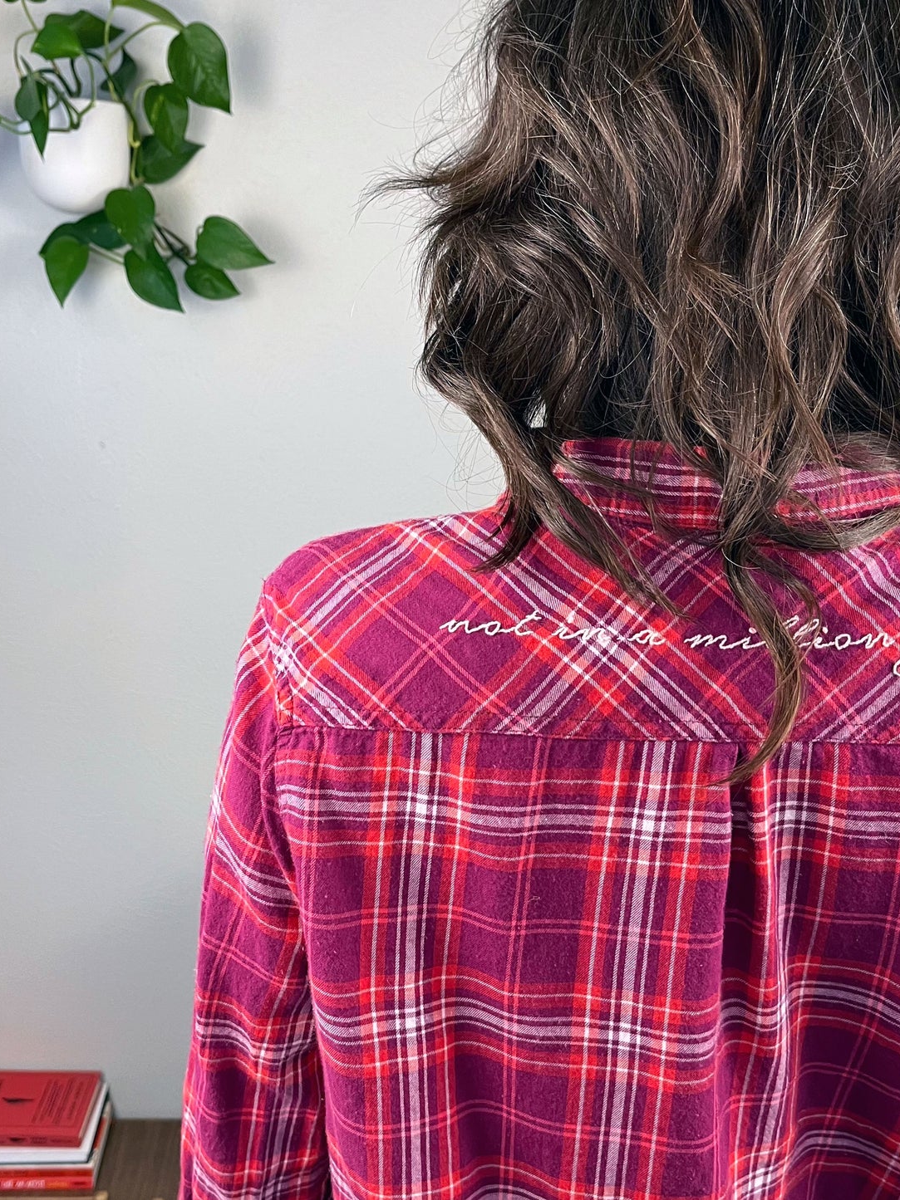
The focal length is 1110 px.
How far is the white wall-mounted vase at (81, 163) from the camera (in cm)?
138.4
